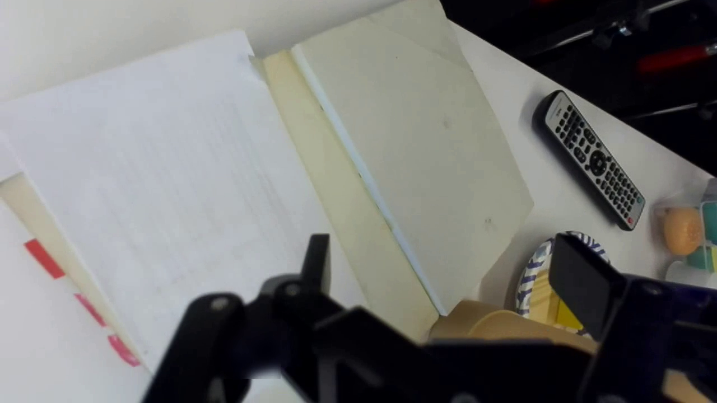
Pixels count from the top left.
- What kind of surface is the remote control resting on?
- A plain white surface, like a tabletop.
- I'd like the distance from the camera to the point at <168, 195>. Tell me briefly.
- The point at <168, 195> sits 9.5 inches from the camera.
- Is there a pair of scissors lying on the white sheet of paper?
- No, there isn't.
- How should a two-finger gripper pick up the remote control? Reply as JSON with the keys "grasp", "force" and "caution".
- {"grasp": "close the fingers across its narrow width, near the middle", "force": "gentle but firm", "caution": "avoid pressing the buttons on its face"}
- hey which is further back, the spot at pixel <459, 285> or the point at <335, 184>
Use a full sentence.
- Ranking the spot at pixel <459, 285> and the point at <335, 184> by depth, the farther comes out as the spot at pixel <459, 285>.
